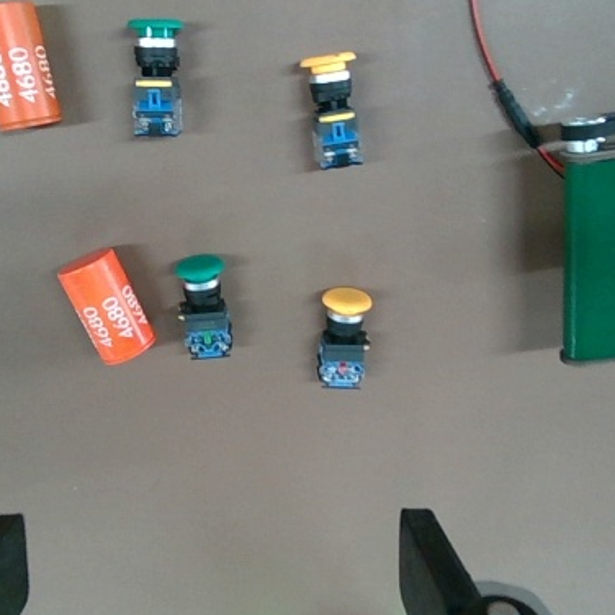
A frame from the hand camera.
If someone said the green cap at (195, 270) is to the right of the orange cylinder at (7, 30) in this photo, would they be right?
Yes

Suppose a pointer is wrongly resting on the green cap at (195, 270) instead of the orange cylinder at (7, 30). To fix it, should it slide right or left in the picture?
Left

